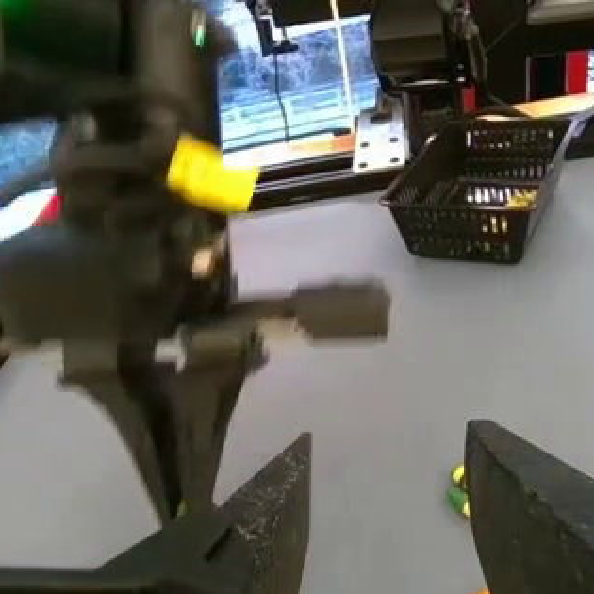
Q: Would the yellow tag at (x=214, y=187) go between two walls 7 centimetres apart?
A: yes
